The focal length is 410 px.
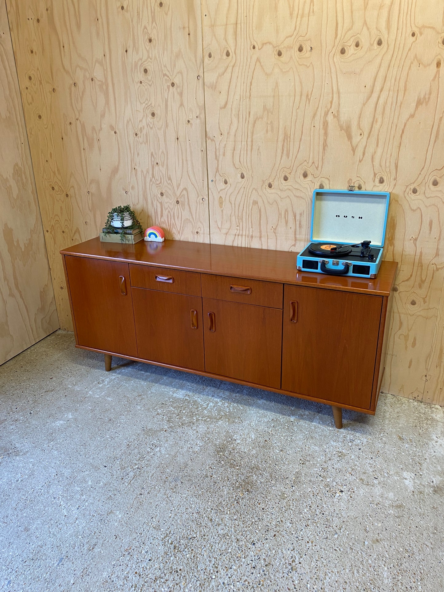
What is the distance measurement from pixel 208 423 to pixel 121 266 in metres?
0.99

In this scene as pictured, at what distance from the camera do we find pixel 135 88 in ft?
7.85

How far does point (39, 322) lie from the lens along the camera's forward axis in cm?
306

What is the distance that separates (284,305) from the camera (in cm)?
201

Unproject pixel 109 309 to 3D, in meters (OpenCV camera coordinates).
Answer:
(-0.67, 0.08, 2.47)

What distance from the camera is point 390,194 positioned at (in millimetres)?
2035

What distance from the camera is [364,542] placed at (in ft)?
5.12

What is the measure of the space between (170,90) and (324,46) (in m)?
0.86

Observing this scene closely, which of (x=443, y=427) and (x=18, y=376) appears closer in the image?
(x=443, y=427)

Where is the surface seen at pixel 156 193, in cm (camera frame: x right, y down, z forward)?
(-41, -64, 257)

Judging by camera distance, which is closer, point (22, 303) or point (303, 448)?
point (303, 448)

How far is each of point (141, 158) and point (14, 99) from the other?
94cm

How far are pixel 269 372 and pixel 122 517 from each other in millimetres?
965

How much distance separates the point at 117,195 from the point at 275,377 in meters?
1.54

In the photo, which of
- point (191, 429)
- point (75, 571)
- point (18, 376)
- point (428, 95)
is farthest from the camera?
point (18, 376)

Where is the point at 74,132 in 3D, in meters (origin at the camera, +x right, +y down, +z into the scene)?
(-0.94, -1.05, 2.64)

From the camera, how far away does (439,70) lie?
1782 millimetres

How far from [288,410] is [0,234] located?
83.2 inches

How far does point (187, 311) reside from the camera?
2260mm

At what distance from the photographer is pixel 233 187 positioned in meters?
2.36

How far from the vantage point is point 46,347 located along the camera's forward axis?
118 inches

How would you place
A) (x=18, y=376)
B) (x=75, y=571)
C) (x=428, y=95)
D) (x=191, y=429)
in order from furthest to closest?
(x=18, y=376)
(x=191, y=429)
(x=428, y=95)
(x=75, y=571)

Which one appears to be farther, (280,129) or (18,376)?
(18,376)
